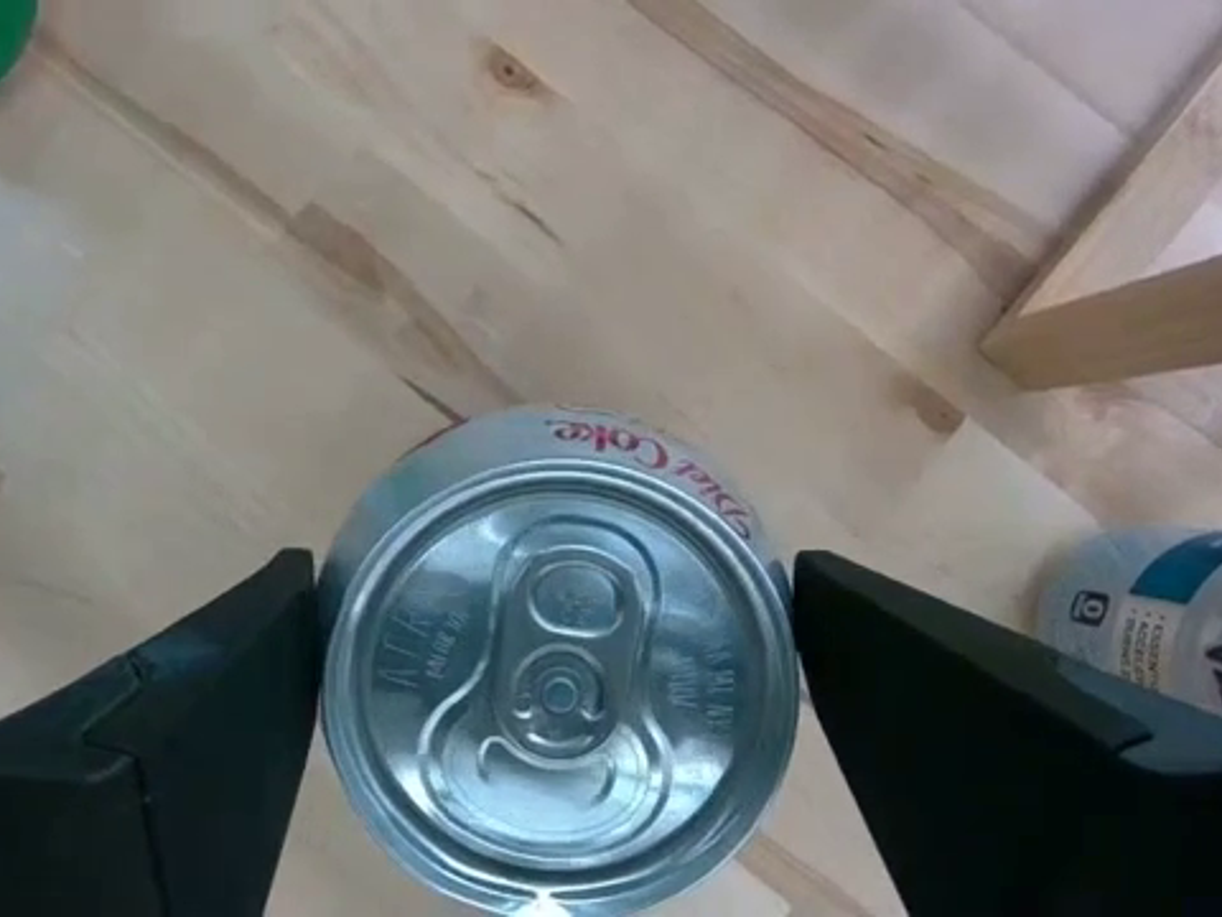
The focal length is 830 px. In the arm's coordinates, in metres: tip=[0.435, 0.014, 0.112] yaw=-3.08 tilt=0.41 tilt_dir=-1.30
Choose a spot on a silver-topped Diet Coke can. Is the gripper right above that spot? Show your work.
Silver-topped Diet Coke can: at (561, 676)
Spot straight below the gripper: (583, 592)
Offset right in the image ≈ -0.003 m
Offset up in the image ≈ -0.008 m
Image right, in the arm's axes = (cos(yaw), sin(yaw)) = (cos(-3.08), sin(-3.08)) = (-0.998, -0.062)
Image up, in the arm's axes = (-sin(yaw), cos(yaw)) = (0.062, -0.998)
Move = offset right × image right + offset up × image up = -0.003 × (-0.998, -0.062) + (-0.008) × (0.062, -0.998) = (0.002, 0.008) m
New position = tip + move = (0.435, 0.014) + (0.002, 0.008) = (0.437, 0.022) m
Distance to move = √(0.002² + 0.008²) = 0.008 m
Lined up (within 0.02 m)? 0.008 < 0.02, so yes
